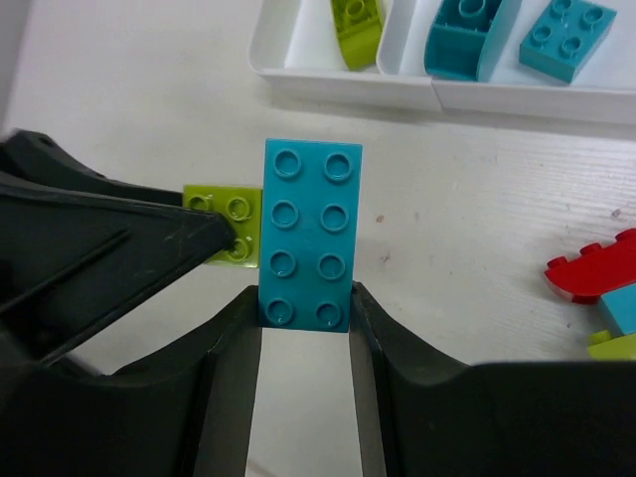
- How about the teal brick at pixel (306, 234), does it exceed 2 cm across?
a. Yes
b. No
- a
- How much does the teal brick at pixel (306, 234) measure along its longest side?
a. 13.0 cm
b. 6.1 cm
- b
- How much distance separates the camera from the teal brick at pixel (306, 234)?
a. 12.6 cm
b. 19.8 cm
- a
